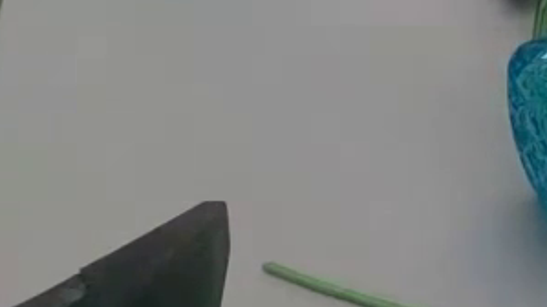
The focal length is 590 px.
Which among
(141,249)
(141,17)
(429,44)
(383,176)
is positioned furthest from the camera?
(141,17)

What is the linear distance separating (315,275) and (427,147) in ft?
0.27

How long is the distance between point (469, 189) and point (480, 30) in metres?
0.10

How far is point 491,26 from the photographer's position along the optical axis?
1.026 ft

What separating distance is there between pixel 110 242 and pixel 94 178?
4.2 cm

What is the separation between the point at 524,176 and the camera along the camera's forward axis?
0.26m

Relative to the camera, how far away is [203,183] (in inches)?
12.26

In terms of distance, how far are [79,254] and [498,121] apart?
21.8 cm

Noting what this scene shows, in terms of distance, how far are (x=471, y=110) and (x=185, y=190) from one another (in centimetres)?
15.1

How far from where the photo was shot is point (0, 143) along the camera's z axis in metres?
0.37

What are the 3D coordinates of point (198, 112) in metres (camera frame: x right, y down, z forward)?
(-0.041, -0.023, 0.337)

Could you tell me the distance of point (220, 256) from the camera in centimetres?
10.1

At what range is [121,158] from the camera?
33.5 centimetres

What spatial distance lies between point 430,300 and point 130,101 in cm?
20.6

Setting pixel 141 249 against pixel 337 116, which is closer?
pixel 141 249

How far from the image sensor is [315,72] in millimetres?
329

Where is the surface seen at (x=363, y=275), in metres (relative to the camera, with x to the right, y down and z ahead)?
(0.040, 0.054, 0.263)

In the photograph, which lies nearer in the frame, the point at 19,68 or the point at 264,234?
the point at 264,234

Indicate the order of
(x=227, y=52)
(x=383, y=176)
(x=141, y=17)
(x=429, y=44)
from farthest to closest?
(x=141, y=17) > (x=227, y=52) > (x=429, y=44) > (x=383, y=176)

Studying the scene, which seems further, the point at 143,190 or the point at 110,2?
the point at 110,2

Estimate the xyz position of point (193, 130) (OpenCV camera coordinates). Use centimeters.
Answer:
(-4.3, -1.3, 33.2)

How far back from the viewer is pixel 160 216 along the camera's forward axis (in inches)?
12.14

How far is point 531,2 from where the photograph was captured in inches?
12.36
